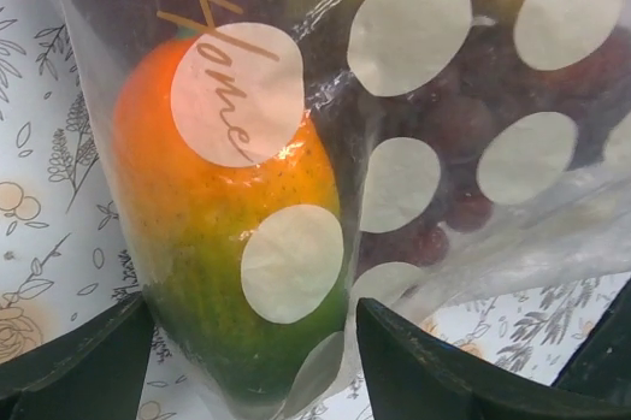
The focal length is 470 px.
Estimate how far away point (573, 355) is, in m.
0.289
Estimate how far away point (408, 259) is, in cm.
15.1
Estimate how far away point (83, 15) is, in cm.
10.2
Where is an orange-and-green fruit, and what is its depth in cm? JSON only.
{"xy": [190, 212], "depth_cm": 10.2}
